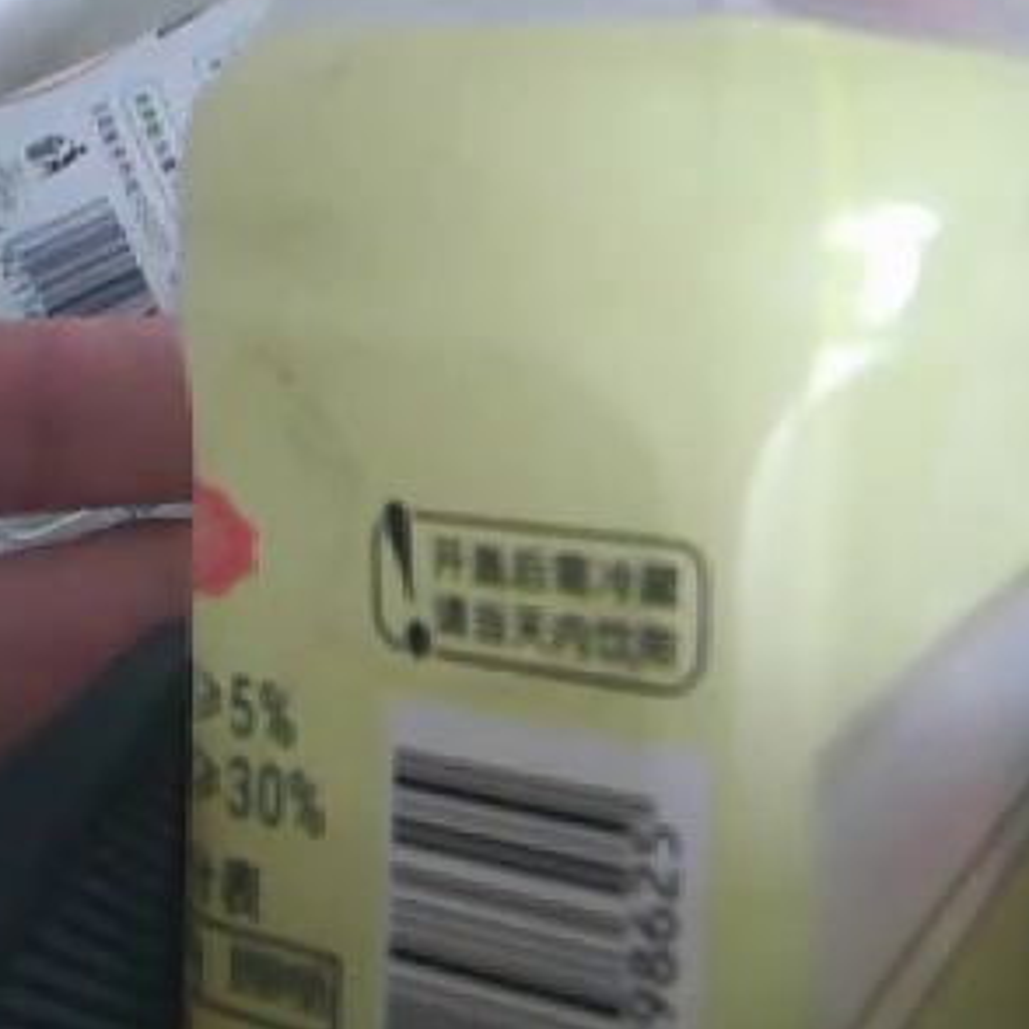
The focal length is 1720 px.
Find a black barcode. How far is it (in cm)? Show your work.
Position in the image: (75, 267)
Edge pixels: (21, 299), (134, 250)
Size in the image = sqrt((134 - 21)**2 + (299 - 250)**2) = 123 px
Real size ~ 1.4 cm
Depth = focal length * real size / size in the image = 1720 * 1.4 / 123 = 19.6 cm
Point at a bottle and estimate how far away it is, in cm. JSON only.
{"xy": [652, 309], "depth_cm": 8.1}
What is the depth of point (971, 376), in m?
0.087
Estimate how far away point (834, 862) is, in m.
0.083
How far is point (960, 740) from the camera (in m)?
0.087
